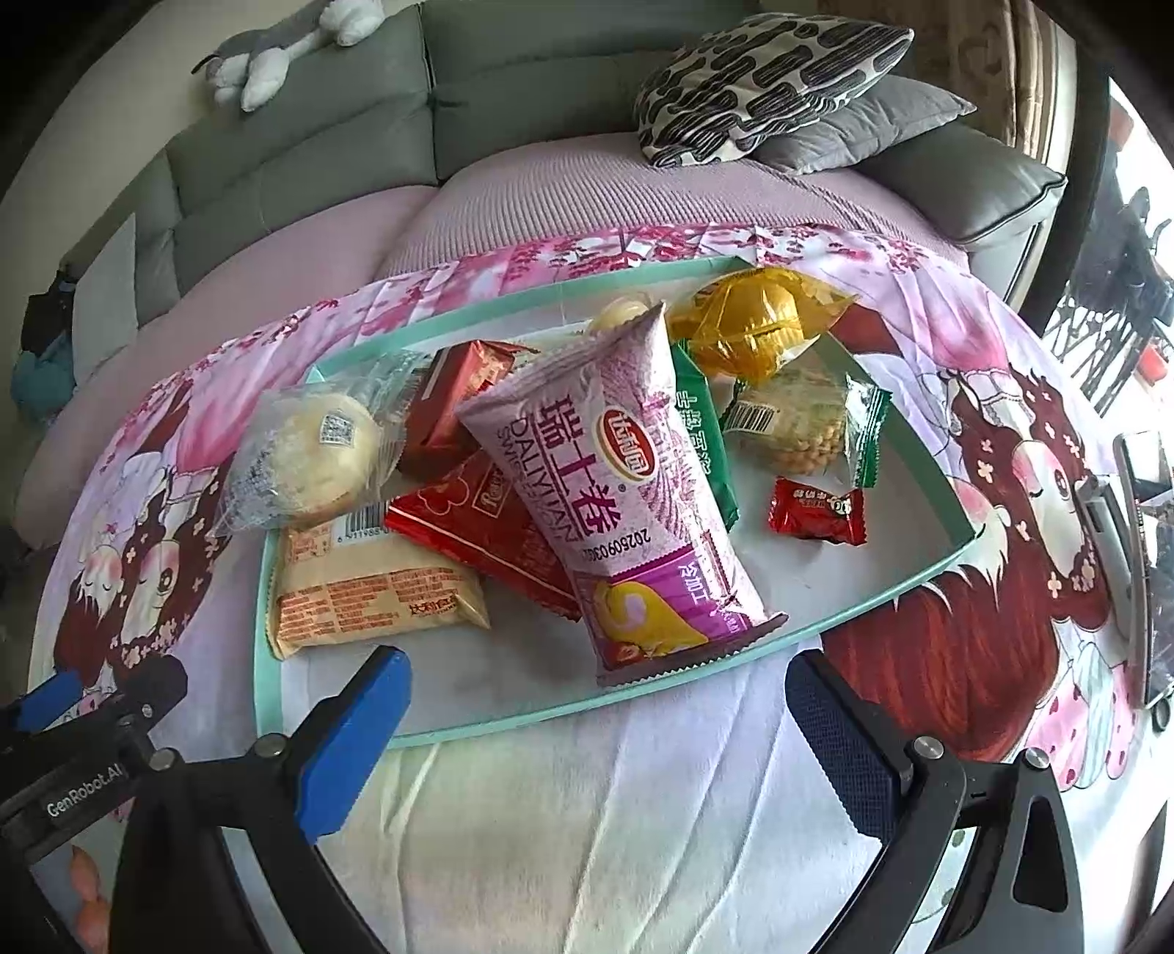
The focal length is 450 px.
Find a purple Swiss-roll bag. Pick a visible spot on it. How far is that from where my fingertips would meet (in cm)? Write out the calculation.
Where the fingertips would meet: at (598, 642), depth ≈ 12.9 cm
Purple Swiss-roll bag: at (616, 500), depth ≈ 10.7 cm
Ahead = object depth − fingertip depth = 10.7 − 12.9 = -2.2 cm
Right of the fingertips ≈ 0.4 cm
Down from the fingertips ≈ -4.1 cm
Total distance = √(ahead² + right² + down²) = √((-2.2)² + 0.4² + (-4.1)²) = 4.7 cm
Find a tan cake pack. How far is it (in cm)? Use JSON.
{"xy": [366, 587], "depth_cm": 15.2}
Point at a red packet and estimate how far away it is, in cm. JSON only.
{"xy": [469, 529], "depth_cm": 14.3}
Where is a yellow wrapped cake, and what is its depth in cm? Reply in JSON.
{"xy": [756, 315], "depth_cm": 15.9}
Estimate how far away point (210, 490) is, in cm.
23.3
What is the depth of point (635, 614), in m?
0.116
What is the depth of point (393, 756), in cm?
14.3
